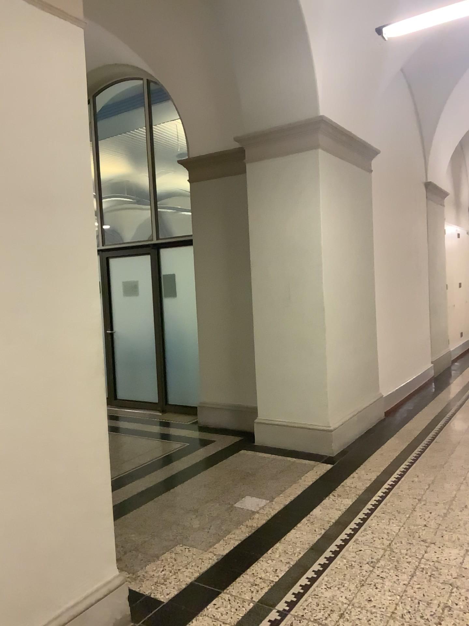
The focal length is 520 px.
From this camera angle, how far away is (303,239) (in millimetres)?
4711

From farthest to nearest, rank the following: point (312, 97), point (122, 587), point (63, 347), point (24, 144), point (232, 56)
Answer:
point (232, 56) > point (312, 97) > point (122, 587) > point (63, 347) > point (24, 144)

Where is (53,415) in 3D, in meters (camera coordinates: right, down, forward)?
(-0.74, 0.45, 2.16)

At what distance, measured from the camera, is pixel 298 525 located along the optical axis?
3.31 metres

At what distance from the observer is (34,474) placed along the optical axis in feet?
6.80

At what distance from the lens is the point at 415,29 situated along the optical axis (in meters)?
2.91

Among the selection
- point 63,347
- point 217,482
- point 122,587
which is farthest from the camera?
point 217,482

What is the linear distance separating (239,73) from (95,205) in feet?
10.2

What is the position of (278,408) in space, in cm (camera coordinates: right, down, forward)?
(43, 98, 499)

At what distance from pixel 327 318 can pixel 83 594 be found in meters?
3.12

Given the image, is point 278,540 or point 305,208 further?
point 305,208

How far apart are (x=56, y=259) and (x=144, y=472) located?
273cm

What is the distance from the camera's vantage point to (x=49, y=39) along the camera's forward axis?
2.16 m

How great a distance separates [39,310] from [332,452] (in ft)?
10.8

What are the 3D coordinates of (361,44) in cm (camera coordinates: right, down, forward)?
(113, -232, 460)

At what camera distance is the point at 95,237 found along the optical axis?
2354mm

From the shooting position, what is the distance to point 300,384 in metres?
4.83

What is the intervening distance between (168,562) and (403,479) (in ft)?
6.48

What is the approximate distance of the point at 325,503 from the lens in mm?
3625

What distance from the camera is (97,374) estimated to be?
2.38 metres

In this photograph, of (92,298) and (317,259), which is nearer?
(92,298)

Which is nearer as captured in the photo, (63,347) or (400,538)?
(63,347)

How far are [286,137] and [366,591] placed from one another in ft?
12.1
